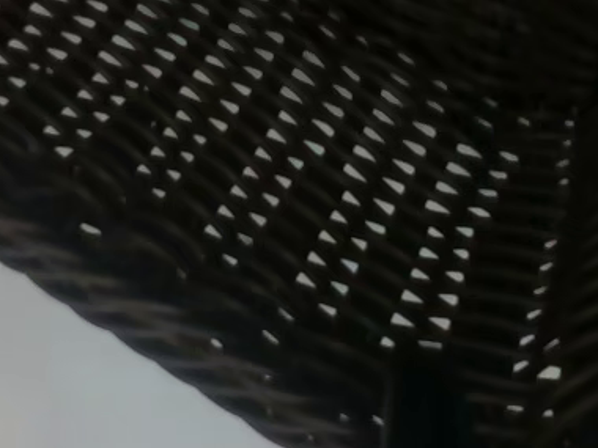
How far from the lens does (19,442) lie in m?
0.412

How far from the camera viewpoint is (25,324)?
1.209ft

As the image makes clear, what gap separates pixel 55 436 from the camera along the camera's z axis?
0.397 meters

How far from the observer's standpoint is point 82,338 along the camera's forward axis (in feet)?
1.168

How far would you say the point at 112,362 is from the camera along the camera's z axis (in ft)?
1.163

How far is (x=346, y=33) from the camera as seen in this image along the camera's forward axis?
246 millimetres

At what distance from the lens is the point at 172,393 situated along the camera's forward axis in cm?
34.7

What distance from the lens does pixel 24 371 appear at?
384mm

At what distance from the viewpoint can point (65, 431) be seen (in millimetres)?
391

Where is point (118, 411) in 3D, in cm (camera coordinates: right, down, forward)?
(-6.9, 7.1, 36.7)
